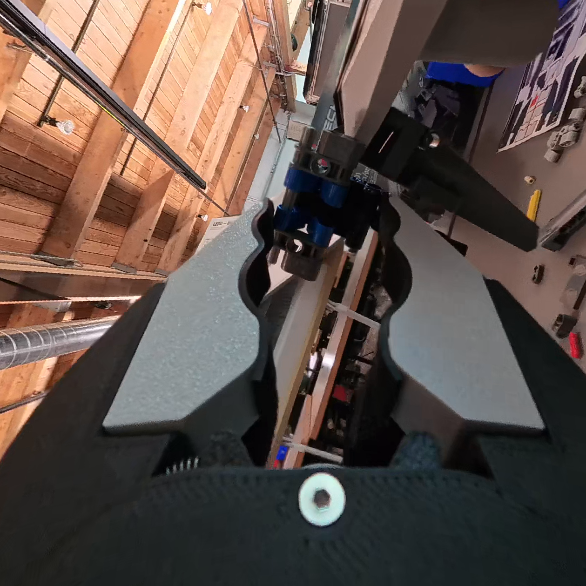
Compute the depth of the sticker sheet at (555, 83) in camera coordinates. Use a full sentence. The image puts the sticker sheet at (555, 83) at a depth of 12.2 inches.
In this picture, how far from the camera is pixel (404, 514)? Use a full sentence. The camera is separated from pixel (404, 514) by 2.0 inches.
Okay, how far behind pixel (443, 357) does pixel (436, 253) sit? Use a full sentence. Taking pixel (443, 357) as the reference, pixel (436, 253) is farther away by 1.0 inches.
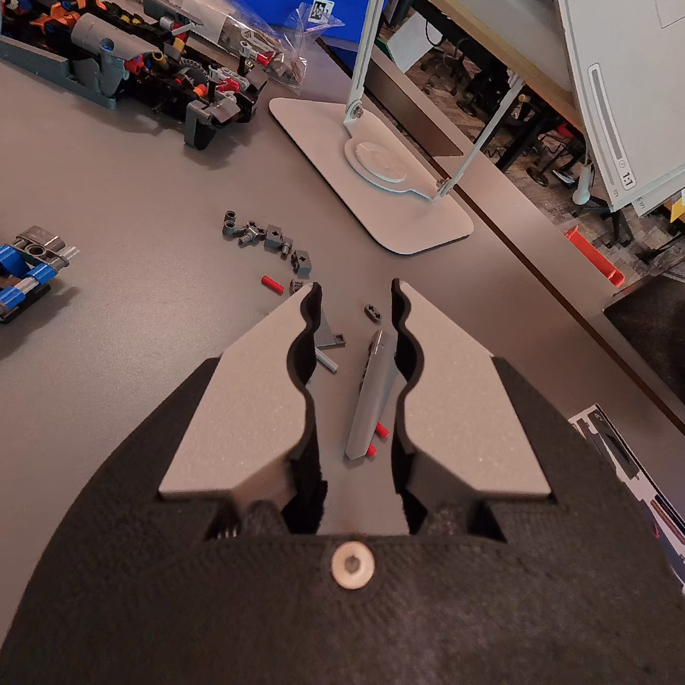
Compute the depth of the red pin at (272, 284) in camera coordinates. Use a full sentence. The image puts the red pin at (272, 284) at a depth of 9.3 inches.
In this picture, how far from the camera is the instruction booklet at (667, 32)? Use a full sentence. The camera is separated from the instruction booklet at (667, 32) by 7.9 inches.
Okay, how far behind pixel (426, 504) does pixel (357, 96) sit? Use a full sentence. Taking pixel (426, 504) as the reference, pixel (357, 96) is farther away by 11.8 inches.
